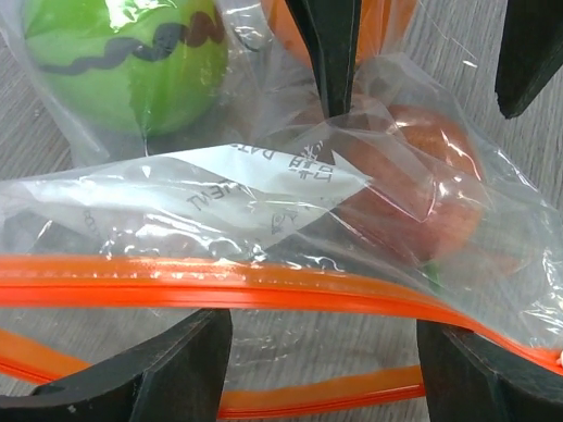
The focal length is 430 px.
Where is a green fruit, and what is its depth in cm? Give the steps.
Position in the image: (137, 65)
Edges: (37, 67), (225, 67)
Size in pixels = 225 - 37 = 188 px
True size ≈ 7.6 cm
Distance = focal length · true size / size in pixels = 430 · 7.6 / 188 = 17.4 cm
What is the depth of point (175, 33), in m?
0.170
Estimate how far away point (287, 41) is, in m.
0.208
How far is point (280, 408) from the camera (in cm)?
16.7
